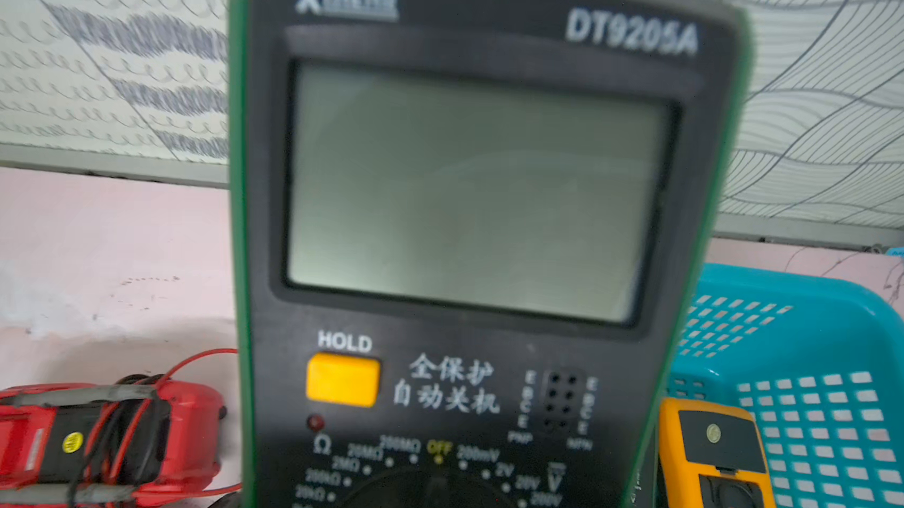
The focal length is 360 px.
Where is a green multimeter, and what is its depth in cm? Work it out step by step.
Location: (478, 141)
Endpoints: (237, 306), (683, 306)
Size in the image = 683 − 237 = 446 px
Physical size ≈ 7.7 cm
Depth = focal length × physical size / size in the image = 360 × 7.7 / 446 = 6.2 cm
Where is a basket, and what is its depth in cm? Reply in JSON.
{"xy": [794, 347], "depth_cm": 25.3}
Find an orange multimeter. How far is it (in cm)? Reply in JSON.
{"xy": [720, 496], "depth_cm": 24.2}
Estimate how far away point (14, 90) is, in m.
0.330
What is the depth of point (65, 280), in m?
0.341
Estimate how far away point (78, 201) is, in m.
0.370
